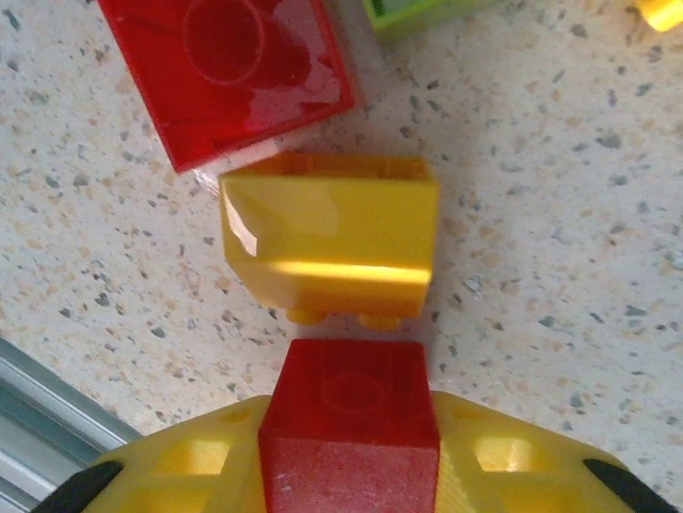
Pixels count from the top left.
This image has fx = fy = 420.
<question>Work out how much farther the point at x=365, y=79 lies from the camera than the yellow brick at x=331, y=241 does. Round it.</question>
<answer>2 cm</answer>
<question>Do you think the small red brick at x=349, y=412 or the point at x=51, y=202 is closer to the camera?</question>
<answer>The small red brick at x=349, y=412</answer>
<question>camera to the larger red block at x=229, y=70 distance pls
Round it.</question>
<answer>6 cm</answer>
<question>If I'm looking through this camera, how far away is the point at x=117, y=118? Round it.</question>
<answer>9 cm</answer>
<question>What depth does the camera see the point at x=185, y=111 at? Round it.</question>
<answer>7 cm</answer>
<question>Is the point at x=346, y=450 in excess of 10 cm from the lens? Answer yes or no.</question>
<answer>No</answer>
